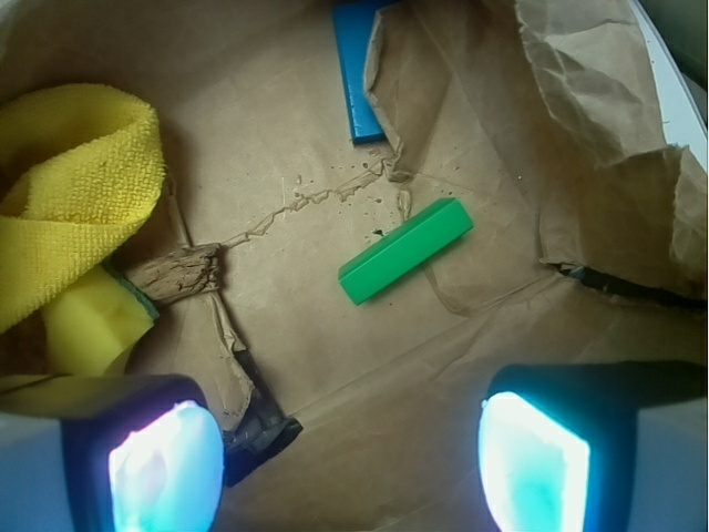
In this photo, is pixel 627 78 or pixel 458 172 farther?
pixel 458 172

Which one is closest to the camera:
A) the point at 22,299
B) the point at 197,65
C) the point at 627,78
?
the point at 627,78

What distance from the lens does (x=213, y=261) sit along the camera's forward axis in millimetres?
171

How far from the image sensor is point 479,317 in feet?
0.600

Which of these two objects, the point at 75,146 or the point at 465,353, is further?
the point at 465,353

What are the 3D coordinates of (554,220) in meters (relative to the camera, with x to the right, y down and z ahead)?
(0.101, -0.024, 0.165)

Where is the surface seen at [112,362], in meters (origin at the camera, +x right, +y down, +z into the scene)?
(-0.094, 0.039, 0.149)

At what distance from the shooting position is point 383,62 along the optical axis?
155mm

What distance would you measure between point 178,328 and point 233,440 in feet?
0.200

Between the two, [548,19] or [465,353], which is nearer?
[548,19]

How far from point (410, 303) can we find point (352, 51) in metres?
0.122

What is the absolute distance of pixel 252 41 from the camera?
0.170 meters

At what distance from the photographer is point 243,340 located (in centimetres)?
18.5

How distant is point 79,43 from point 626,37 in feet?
0.617

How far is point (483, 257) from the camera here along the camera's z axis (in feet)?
0.597

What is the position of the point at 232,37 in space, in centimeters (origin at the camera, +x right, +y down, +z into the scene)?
(-4.9, -11.0, 16.6)

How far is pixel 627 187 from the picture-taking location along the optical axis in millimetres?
104

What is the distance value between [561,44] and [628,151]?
31 mm

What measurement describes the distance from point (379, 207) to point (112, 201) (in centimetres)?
11.8

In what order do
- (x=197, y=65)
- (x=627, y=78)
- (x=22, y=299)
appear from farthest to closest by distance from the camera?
(x=197, y=65) → (x=22, y=299) → (x=627, y=78)

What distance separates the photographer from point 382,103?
0.156 meters

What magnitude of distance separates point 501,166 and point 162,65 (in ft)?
0.556

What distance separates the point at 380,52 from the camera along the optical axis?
149mm
